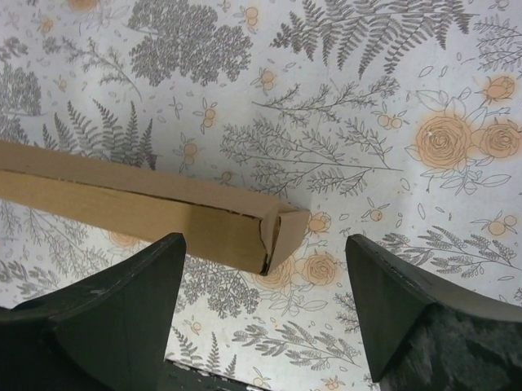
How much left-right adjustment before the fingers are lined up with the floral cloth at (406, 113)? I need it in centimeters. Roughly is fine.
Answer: Right by 11 centimeters
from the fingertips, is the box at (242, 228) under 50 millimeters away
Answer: Yes
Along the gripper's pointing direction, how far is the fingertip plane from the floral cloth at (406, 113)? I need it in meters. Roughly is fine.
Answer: 0.15 meters
